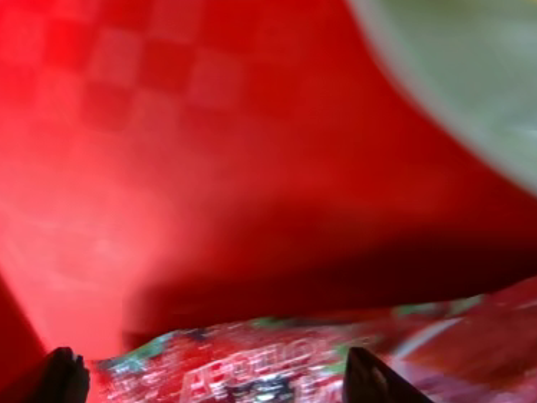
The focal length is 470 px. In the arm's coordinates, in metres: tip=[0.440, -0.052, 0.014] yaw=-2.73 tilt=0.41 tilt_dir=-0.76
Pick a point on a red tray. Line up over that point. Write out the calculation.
Red tray: at (135, 159)
Where the gripper would land: (223, 341)
Gap right in the picture ≈ -0.023 m
Gap up in the picture ≈ 0.044 m
Picture right, in the arm's axes = (cos(yaw), sin(yaw)) = (cos(-2.73), sin(-2.73)) = (-0.916, -0.400)
Picture up, in the arm's axes = (-sin(yaw), cos(yaw)) = (0.400, -0.916)
Move = gap right · picture right + gap up · picture up = -0.023 · (-0.916, -0.400) + 0.044 · (0.400, -0.916) = (0.039, -0.031) m
Goal = tip + move = (0.440, -0.052) + (0.039, -0.031) = (0.479, -0.083) m
Length of the move = √(0.039² + (-0.031)²) = 0.050 m
Lined up to begin with (within 0.02 m)? 0.050 ≥ 0.02, so no
